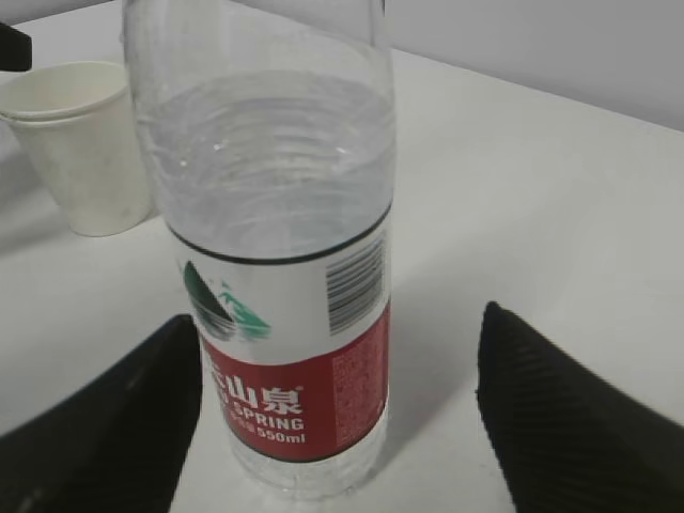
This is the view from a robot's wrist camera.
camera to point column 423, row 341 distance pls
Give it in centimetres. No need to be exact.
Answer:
approx. 26 centimetres
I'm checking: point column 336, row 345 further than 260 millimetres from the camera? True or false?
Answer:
false
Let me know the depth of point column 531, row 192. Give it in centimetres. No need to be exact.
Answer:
approx. 36 centimetres
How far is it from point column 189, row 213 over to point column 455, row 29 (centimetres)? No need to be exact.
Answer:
approx. 47 centimetres
